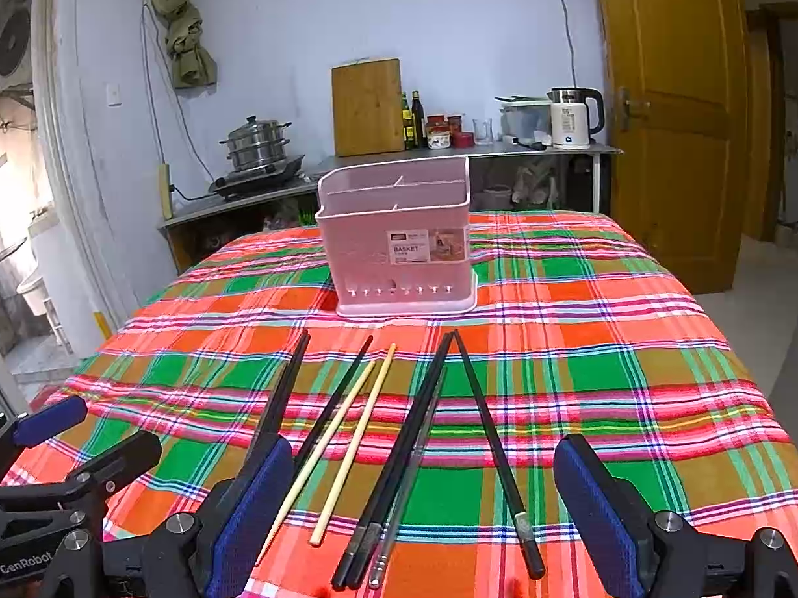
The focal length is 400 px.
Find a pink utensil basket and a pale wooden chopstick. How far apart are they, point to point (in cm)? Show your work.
Pink utensil basket: at (395, 223), depth ≈ 35.5 cm
Pale wooden chopstick: at (362, 423), depth ≈ 27.4 cm
Offset in the image plane ≈ 16.4 cm
Depth offset = 35.5 − 27.4 = 8.1 cm
Distance = √(offset in the image plane² + depth offset²) = √(16.4² + 8.1²) = 18.3 cm
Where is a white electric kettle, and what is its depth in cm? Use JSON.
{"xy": [572, 132], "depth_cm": 124.9}
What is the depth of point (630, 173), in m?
1.401
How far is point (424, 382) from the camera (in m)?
0.308
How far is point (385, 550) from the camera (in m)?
0.190
